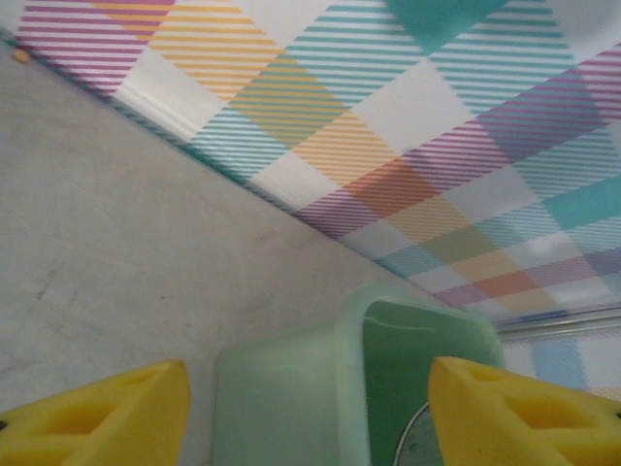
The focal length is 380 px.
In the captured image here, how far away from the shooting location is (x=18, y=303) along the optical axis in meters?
0.279

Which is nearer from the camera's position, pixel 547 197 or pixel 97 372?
pixel 97 372

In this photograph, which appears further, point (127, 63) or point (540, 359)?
point (540, 359)

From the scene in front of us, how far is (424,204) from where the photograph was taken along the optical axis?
49.8 centimetres

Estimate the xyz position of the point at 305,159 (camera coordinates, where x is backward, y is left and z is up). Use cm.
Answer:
(-44.7, 0.0, 8.7)

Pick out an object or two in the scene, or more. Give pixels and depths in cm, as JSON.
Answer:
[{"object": "plaid wall", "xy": [388, 116], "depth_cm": 38.2}]

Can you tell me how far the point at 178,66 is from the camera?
35.4 centimetres

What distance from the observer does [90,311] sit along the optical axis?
311mm

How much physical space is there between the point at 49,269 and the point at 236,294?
0.177 metres

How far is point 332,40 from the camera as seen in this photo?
0.319m

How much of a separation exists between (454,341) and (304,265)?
0.667ft

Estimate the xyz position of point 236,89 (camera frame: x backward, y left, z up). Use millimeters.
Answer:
(-371, 67, 141)

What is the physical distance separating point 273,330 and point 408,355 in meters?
0.162

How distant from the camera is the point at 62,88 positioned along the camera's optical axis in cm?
35.3

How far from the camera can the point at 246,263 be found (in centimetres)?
44.1

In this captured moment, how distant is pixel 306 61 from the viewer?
1.112ft

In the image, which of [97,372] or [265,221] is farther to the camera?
[265,221]

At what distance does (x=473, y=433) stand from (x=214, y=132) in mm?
404
